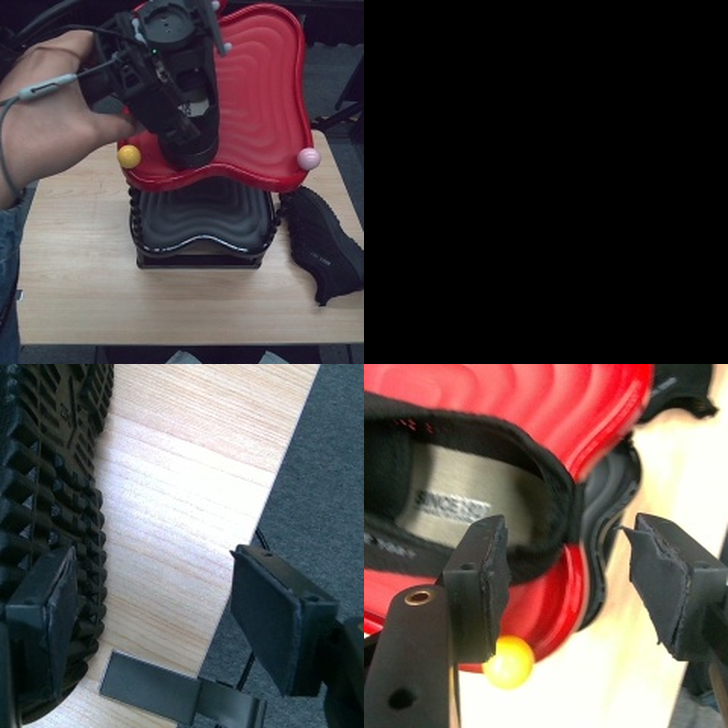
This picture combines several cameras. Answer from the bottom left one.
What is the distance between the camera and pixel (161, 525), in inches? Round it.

7 in

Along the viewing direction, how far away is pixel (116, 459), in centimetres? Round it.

19 cm

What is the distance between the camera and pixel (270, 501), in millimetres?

950 mm

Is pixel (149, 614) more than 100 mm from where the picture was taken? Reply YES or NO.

YES

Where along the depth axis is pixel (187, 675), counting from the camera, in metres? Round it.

0.16 m

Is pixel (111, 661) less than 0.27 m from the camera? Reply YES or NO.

YES

